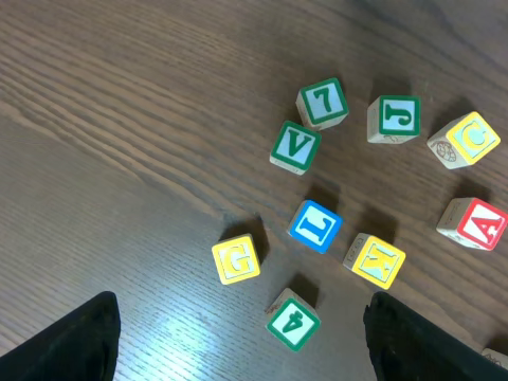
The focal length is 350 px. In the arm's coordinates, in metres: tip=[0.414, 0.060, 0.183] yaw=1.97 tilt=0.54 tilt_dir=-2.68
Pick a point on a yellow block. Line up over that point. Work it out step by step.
Yellow block: pixel (235, 258)
Going straight down, the gripper lands at: (245, 255)
Error right in the image ~ -0.007 m
Error up in the image ~ -0.002 m
Image right, in the arm's axes = (cos(yaw), sin(yaw)) = (cos(1.97), sin(1.97)) = (-0.389, 0.921)
Image up, in the arm's axes = (-sin(yaw), cos(yaw)) = (-0.921, -0.389)
Move = error right * image right + error up * image up = -0.007 * (-0.389, 0.921) + (-0.002) * (-0.921, -0.389) = (0.005, -0.006) m
Target = tip + move = (0.414, 0.060) + (0.005, -0.006) = (0.419, 0.054) m
Distance to move = sqrt(0.005**2 + (-0.006)**2) = 0.008 m
Lined up before the move (within 0.02 m)? 0.008 < 0.02, so yes
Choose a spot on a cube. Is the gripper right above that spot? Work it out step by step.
Cube: pixel (466, 139)
Going straight down, the gripper lands at: (245, 255)
Error right in the image ~ 0.162 m
Error up in the image ~ 0.087 m
Image right, in the arm's axes = (cos(yaw), sin(yaw)) = (cos(1.97), sin(1.97)) = (-0.389, 0.921)
Image up, in the arm's axes = (-sin(yaw), cos(yaw)) = (-0.921, -0.389)
Move = error right * image right + error up * image up = 0.162 * (-0.389, 0.921) + 0.087 * (-0.921, -0.389) = (-0.143, 0.115) m
Target = tip + move = (0.414, 0.060) + (-0.143, 0.115) = (0.271, 0.175) m
Distance to move = sqrt((-0.143)**2 + 0.115**2) = 0.184 m
Lined up (within 0.02 m)? 0.184 >= 0.02, so no
